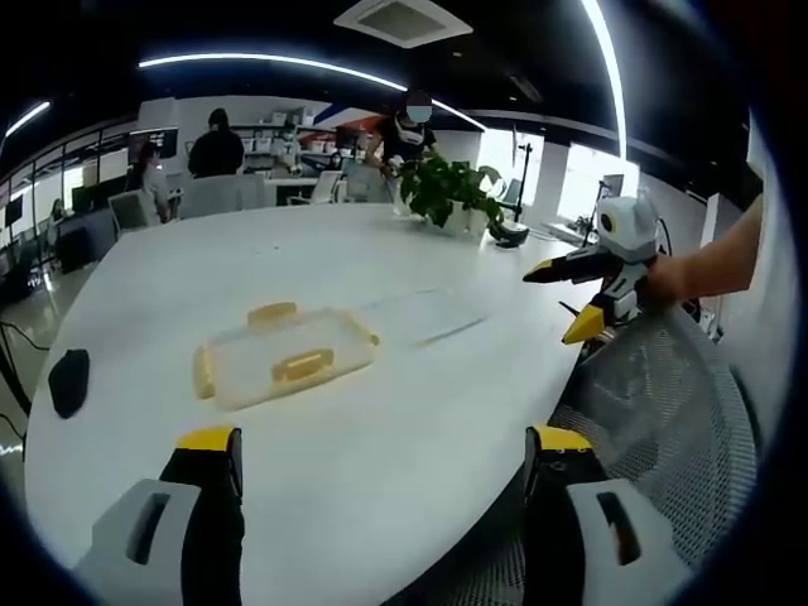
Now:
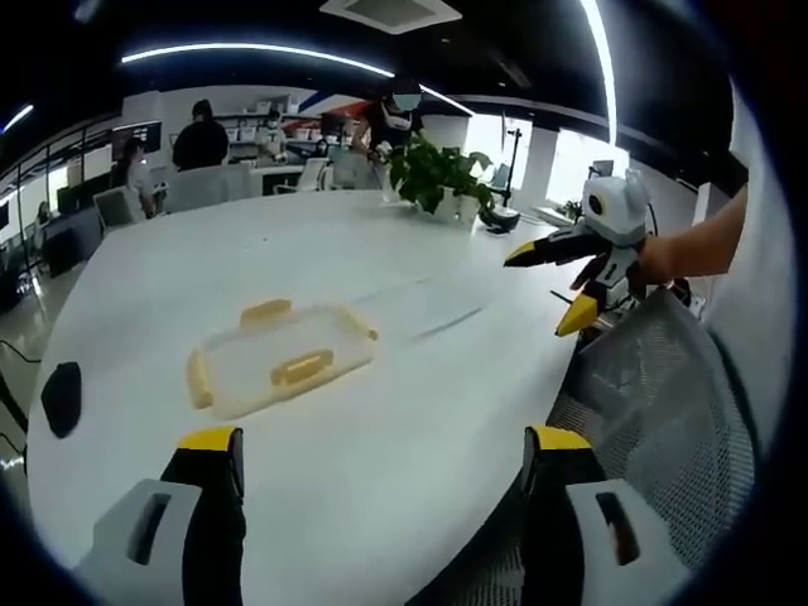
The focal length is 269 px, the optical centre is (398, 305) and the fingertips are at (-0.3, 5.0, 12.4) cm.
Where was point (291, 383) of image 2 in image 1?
[291, 379]
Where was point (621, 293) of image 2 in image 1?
[630, 307]
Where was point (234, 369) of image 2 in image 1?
[239, 364]
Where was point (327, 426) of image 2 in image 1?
[324, 421]
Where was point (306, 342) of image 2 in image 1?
[308, 342]
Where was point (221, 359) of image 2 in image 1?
[227, 354]
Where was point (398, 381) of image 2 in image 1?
[396, 383]
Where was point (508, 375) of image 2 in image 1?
[508, 381]
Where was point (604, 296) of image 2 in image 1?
[611, 307]
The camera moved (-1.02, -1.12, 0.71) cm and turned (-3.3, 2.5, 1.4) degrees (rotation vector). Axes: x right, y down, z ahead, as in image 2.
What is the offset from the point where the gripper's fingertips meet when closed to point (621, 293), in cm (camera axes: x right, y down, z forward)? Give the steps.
Same point in image 1: (630, 307)
Lens distortion: too large to triangulate
Depth ≈ 21.6 cm
Right of the camera ≈ 24.2 cm
Down from the camera ≈ -1.3 cm
Offset = (right, down, depth) − fingertips = (24.2, -1.3, 21.6) − (-0.3, 5.0, 12.4) = (24.5, -6.3, 9.2) cm
Between the fingers? no
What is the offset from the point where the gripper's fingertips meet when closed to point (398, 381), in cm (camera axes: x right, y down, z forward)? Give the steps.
Same point in image 1: (396, 383)
Lens distortion: small
Corrected for the turn = (396, 383) rotated by (3.3, -2.5, -1.4) degrees = (386, 367)
Disparity in y = 367 − 381 = -14 px
Pixels from centre = 367 − 305 = 62 px
Depth = (focal length × move down − pixels from centre × move ahead) / disparity = (269 × (-1.12) − 62 × 0.71) / (-14) = (-301.28 − 44.02) / (-14) = -345.3 / (-14) = 24.7 cm
Right of the camera ≈ 0.0 cm
Down from the camera ≈ 7.1 cm
Offset = (right, down, depth) − fingertips = (0.0, 7.1, 24.7) − (-0.3, 5.0, 12.4) = (0.3, 2.1, 12.3) cm
Between the fingers? no
